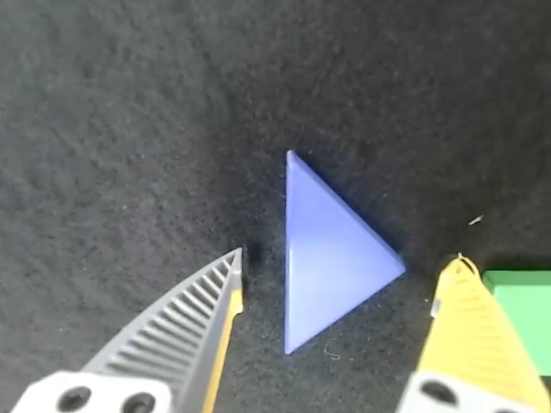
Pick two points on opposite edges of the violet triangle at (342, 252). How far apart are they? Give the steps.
Physical span ≈ 3.3 cm
Endpoints: (286, 252), (396, 253)
Span in pixels = √((396 − 286)² + (253 − 252)²) = 110 px
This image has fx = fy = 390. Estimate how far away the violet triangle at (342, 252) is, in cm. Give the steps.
Depth = focal length × physical span / span in pixels = 390 × 3.3 / 110 = 11.7 cm
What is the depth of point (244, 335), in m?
0.133
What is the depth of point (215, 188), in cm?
11.3
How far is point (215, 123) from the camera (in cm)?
10.6
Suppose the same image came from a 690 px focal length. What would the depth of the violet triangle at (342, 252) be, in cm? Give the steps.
Depth = focal length × physical span / span in pixels = 690 × 3.3 / 110 = 20.7 cm
